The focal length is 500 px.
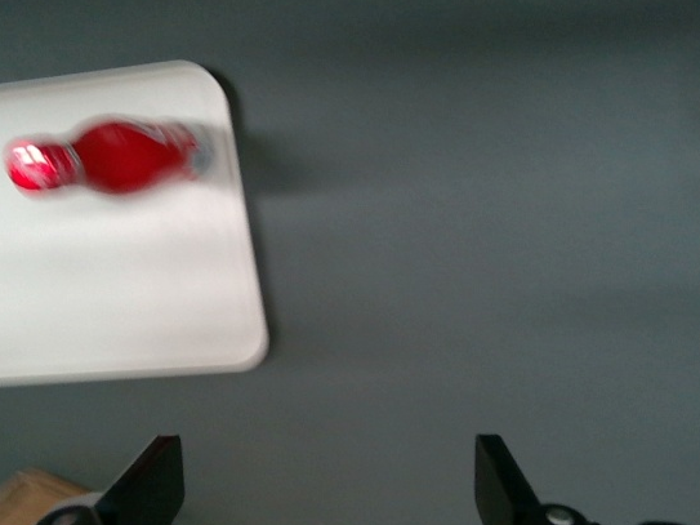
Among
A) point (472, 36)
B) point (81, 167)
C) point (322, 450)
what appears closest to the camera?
point (81, 167)

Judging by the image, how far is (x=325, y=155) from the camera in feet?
1.35

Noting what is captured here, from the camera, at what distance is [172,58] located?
0.40 meters

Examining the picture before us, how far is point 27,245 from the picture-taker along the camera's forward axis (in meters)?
0.45

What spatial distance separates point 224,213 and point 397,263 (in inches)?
6.10

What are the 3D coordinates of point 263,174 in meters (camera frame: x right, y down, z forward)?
(-0.073, -0.074, 0.420)

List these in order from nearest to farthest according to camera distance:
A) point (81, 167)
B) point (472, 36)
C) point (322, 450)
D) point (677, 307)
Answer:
1. point (81, 167)
2. point (472, 36)
3. point (677, 307)
4. point (322, 450)

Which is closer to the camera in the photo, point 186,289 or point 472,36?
point 472,36

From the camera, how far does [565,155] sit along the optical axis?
39.6 centimetres

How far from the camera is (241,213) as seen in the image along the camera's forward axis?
0.43m

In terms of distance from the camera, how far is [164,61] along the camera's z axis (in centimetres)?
40.1

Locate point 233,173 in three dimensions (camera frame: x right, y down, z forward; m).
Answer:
(-0.097, -0.074, 0.419)

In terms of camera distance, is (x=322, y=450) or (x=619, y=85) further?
(x=322, y=450)

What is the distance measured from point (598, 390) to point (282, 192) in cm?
33.5

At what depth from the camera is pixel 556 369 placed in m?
0.45

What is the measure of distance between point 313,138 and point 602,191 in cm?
23.9

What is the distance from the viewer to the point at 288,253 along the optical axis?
437mm

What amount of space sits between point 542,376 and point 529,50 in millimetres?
276

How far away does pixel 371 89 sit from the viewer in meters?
0.40

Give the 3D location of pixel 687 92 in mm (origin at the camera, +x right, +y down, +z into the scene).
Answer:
(258, -130, 378)

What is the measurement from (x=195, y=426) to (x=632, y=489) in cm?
43.4

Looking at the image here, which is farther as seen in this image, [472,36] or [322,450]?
[322,450]

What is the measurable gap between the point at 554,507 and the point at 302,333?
371 millimetres
